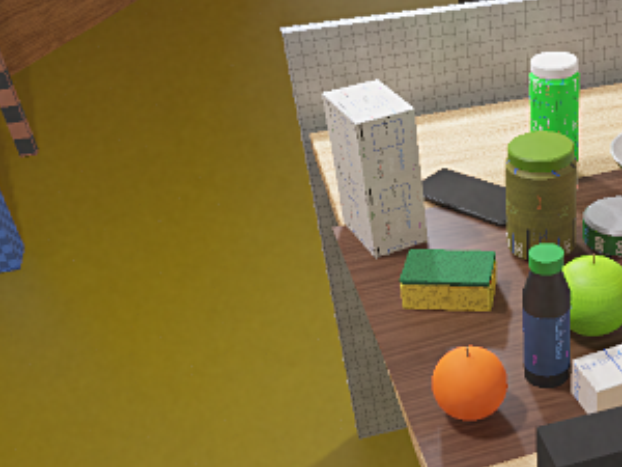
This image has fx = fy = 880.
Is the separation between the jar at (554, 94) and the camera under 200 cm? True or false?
True

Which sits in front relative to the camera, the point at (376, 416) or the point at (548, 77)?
The point at (548, 77) is closer.

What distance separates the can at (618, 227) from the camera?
93.8 cm or so.

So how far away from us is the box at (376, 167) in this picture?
That's 97.2 cm.

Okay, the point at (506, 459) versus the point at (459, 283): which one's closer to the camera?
The point at (506, 459) is the nearer one.

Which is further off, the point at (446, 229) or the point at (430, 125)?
The point at (430, 125) is more distant.

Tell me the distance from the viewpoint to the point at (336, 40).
It's roughly 130.4 cm from the lens.

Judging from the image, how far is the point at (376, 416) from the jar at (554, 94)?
approx 81.5 cm

